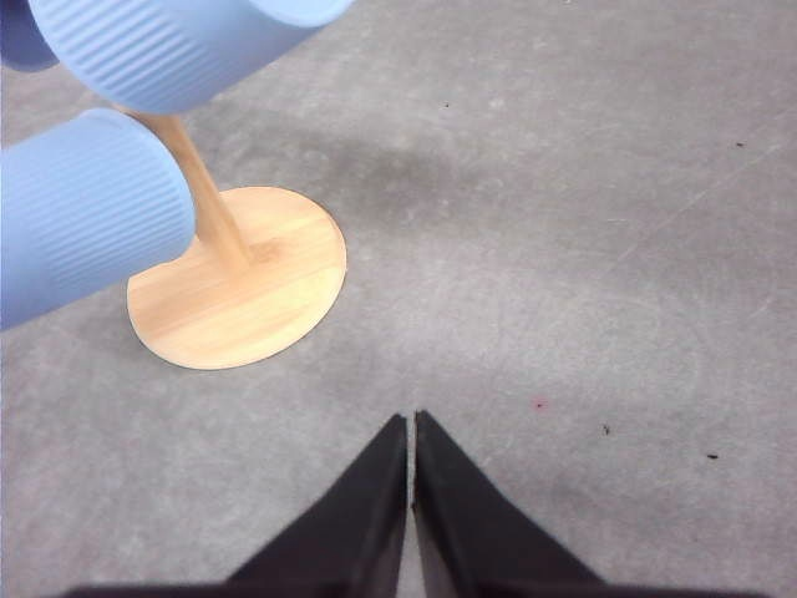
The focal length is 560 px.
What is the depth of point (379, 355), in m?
0.347
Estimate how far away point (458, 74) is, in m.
0.497
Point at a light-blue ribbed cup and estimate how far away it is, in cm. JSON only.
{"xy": [97, 206], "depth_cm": 21.9}
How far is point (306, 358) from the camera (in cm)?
35.1
